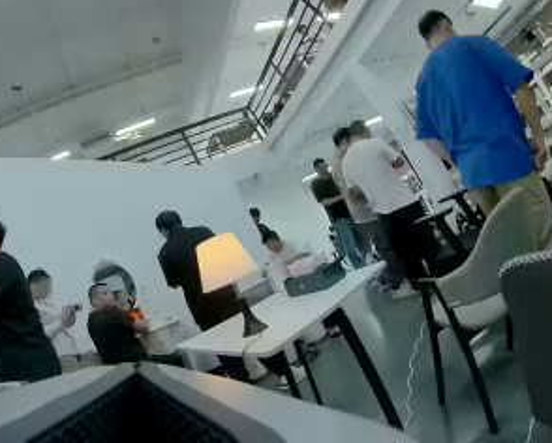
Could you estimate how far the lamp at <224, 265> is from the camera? It's roughly 94.3cm from the lens.
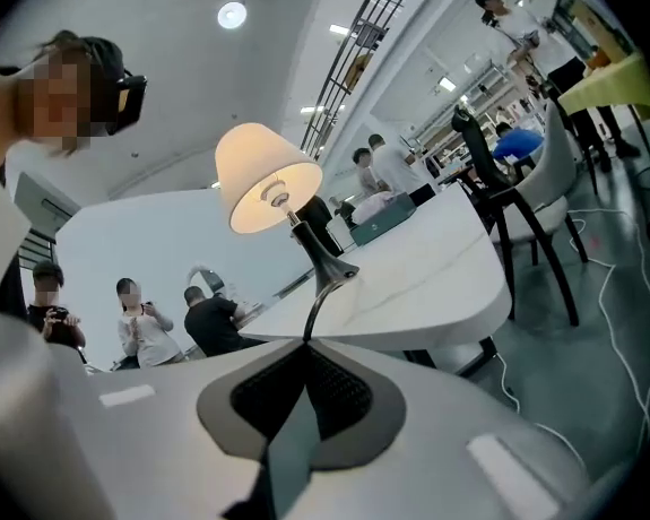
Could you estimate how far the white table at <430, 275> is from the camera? It's roughly 12.0cm from the lens.
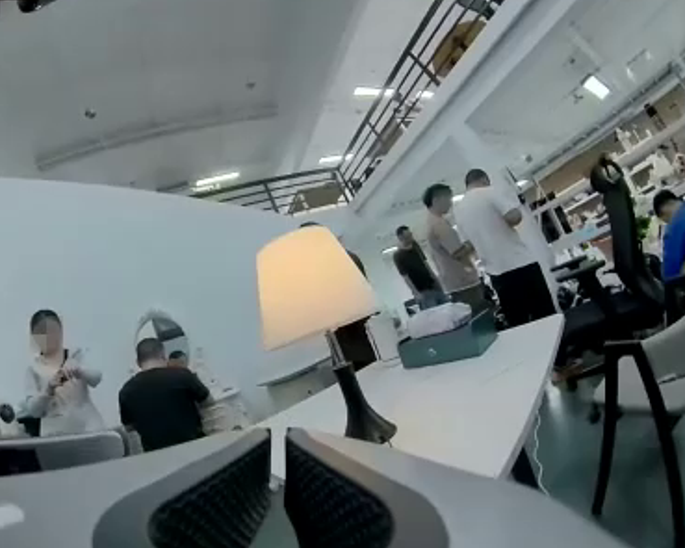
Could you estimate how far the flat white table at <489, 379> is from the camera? It's roughly 48.7cm from the lens.
